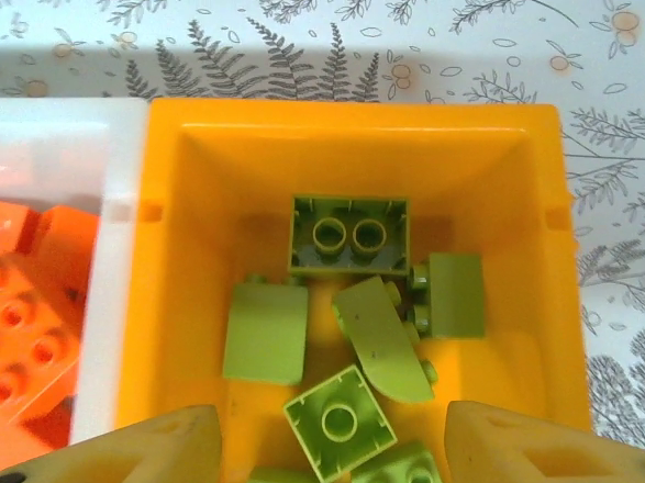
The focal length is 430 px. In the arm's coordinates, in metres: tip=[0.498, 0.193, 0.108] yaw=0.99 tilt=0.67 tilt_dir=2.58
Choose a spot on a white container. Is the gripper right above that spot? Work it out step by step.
White container: pixel (45, 153)
Going straight down, the gripper lands at: (335, 397)
Error right in the image ~ -0.092 m
Error up in the image ~ 0.080 m
Image right, in the arm's axes = (cos(yaw), sin(yaw)) = (cos(0.99), sin(0.99)) = (0.549, 0.836)
Image up, in the arm's axes = (-sin(yaw), cos(yaw)) = (-0.836, 0.549)
Move = error right * image right + error up * image up = -0.092 * (0.549, 0.836) + 0.080 * (-0.836, 0.549) = (-0.117, -0.033) m
Goal = tip + move = (0.498, 0.193) + (-0.117, -0.033) = (0.381, 0.160) m
Length of the move = sqrt((-0.117)**2 + (-0.033)**2) = 0.122 m
Lined up (within 0.02 m)? 0.122 >= 0.02, so no
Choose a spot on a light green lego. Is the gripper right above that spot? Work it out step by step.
Light green lego: pixel (385, 341)
Going straight down, the gripper lands at: (335, 397)
Error right in the image ~ 0.018 m
Error up in the image ~ 0.019 m
Image right, in the arm's axes = (cos(yaw), sin(yaw)) = (cos(0.99), sin(0.99)) = (0.549, 0.836)
Image up, in the arm's axes = (-sin(yaw), cos(yaw)) = (-0.836, 0.549)
Move = error right * image right + error up * image up = 0.018 * (0.549, 0.836) + 0.019 * (-0.836, 0.549) = (-0.006, 0.025) m
Goal = tip + move = (0.498, 0.193) + (-0.006, 0.025) = (0.492, 0.218) m
Length of the move = sqrt((-0.006)**2 + 0.025**2) = 0.026 m
Lined up (within 0.02 m)? 0.026 >= 0.02, so no
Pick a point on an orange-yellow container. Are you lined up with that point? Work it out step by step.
Orange-yellow container: pixel (477, 169)
Going straight down, the gripper lands at: (335, 397)
Error right in the image ~ 0.049 m
Error up in the image ~ 0.074 m
Image right, in the arm's axes = (cos(yaw), sin(yaw)) = (cos(0.99), sin(0.99)) = (0.549, 0.836)
Image up, in the arm's axes = (-sin(yaw), cos(yaw)) = (-0.836, 0.549)
Move = error right * image right + error up * image up = 0.049 * (0.549, 0.836) + 0.074 * (-0.836, 0.549) = (-0.035, 0.082) m
Goal = tip + move = (0.498, 0.193) + (-0.035, 0.082) = (0.463, 0.275) m
Length of the move = sqrt((-0.035)**2 + 0.082**2) = 0.089 m
Lined up (within 0.02 m)? 0.089 >= 0.02, so no
